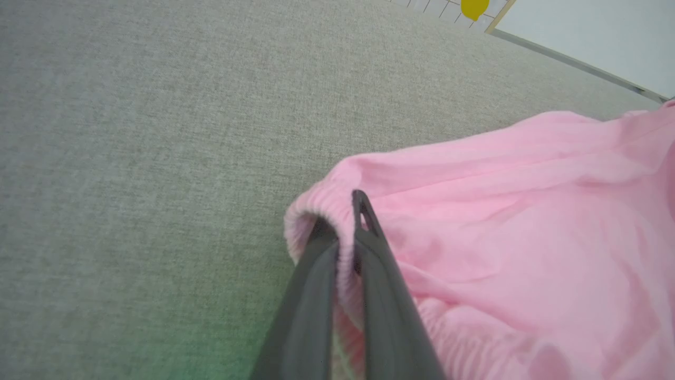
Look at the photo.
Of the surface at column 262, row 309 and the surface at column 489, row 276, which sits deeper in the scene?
surface at column 489, row 276
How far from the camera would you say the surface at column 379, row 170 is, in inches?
5.0
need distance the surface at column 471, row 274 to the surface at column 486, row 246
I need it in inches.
0.7
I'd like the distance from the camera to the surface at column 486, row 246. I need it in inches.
5.0
